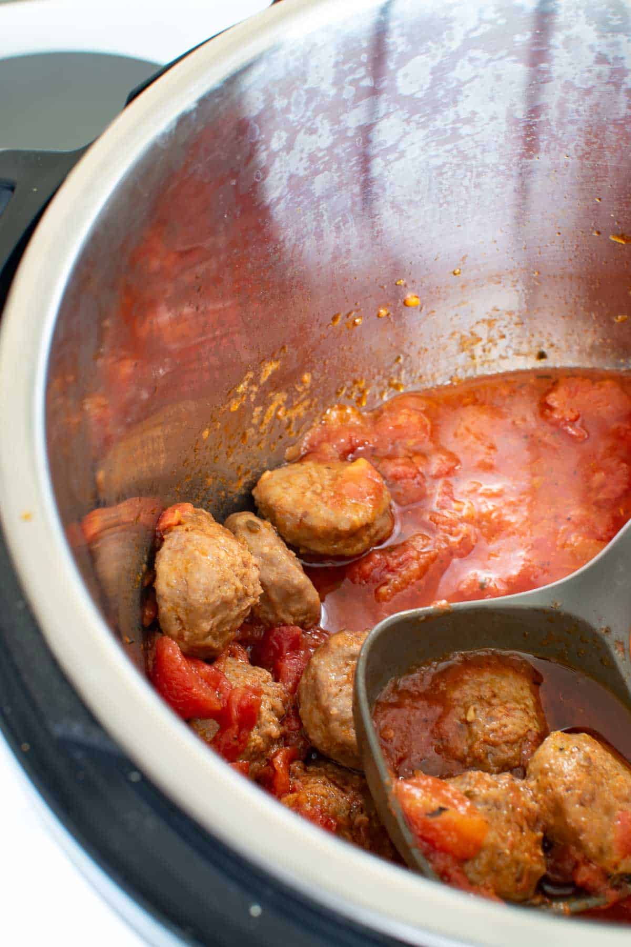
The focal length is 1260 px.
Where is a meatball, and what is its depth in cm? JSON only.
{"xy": [202, 581], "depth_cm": 32.3}
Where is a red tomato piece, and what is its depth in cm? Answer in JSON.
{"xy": [441, 815], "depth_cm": 29.5}
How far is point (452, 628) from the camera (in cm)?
35.1
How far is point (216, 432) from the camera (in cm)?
37.7
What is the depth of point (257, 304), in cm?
37.9
